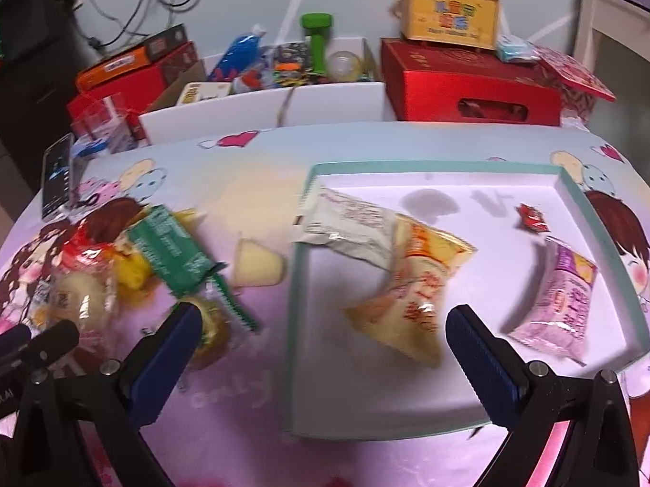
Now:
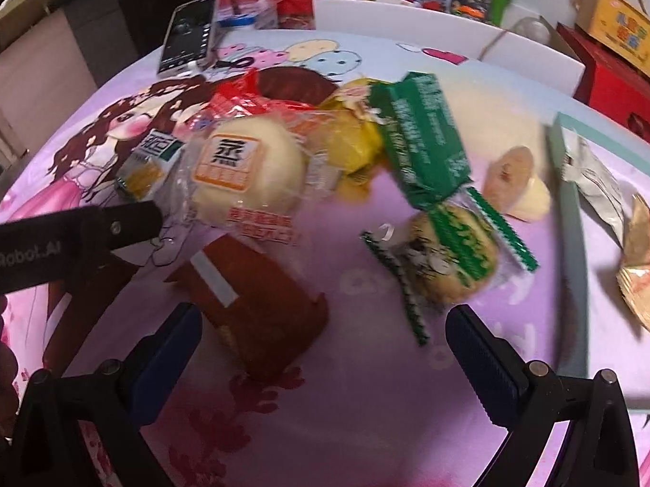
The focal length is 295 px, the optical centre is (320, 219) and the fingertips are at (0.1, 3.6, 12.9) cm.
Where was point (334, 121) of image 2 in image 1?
[115, 261]
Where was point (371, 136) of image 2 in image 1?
[139, 262]
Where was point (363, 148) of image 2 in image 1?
[136, 272]
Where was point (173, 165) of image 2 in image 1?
[49, 308]
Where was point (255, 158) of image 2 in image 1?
[73, 302]
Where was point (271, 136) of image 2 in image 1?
[81, 284]
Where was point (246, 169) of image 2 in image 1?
[70, 309]
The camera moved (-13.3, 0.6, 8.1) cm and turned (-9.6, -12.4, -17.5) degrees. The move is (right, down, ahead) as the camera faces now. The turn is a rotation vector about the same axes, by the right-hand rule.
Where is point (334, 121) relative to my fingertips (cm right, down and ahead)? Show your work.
Match in image 1: (115, 261)
Lens distortion: too large to triangulate
Estimated depth ≈ 15.2 cm
Right of the camera ≈ 0.7 cm
Down from the camera ≈ -5.2 cm
From the fingertips = (right, down, depth) - fingertips = (0.7, -5.2, 15.2) - (0.1, 3.6, 12.9) = (0.6, -8.8, 2.3) cm
Would closing now pinch that exact spot? no
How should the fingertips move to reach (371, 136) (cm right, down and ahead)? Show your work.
Match in image 1: (139, 262)
Lens distortion: too large to triangulate
Estimated depth ≈ 16.2 cm
Right of the camera ≈ 2.9 cm
Down from the camera ≈ -4.7 cm
From the fingertips = (right, down, depth) - fingertips = (2.9, -4.7, 16.2) - (0.1, 3.6, 12.9) = (2.8, -8.3, 3.3) cm
Would closing now pinch that exact spot? no
